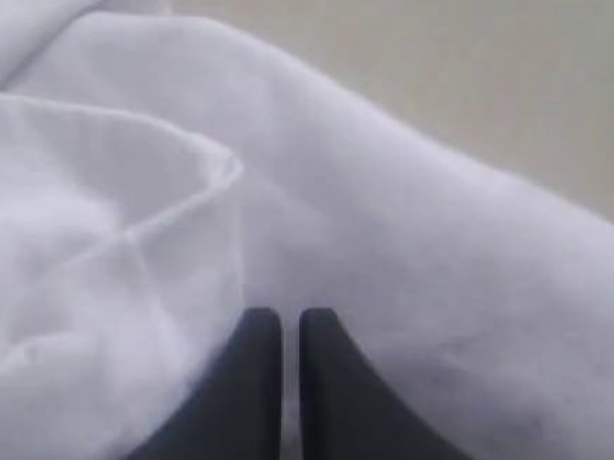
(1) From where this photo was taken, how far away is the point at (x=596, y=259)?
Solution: 15 centimeters
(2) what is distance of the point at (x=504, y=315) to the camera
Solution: 15 centimeters
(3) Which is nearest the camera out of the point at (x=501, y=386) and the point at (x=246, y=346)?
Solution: The point at (x=246, y=346)
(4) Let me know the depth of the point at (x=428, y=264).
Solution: 14 centimeters
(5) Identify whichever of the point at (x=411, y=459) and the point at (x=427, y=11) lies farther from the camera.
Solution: The point at (x=427, y=11)
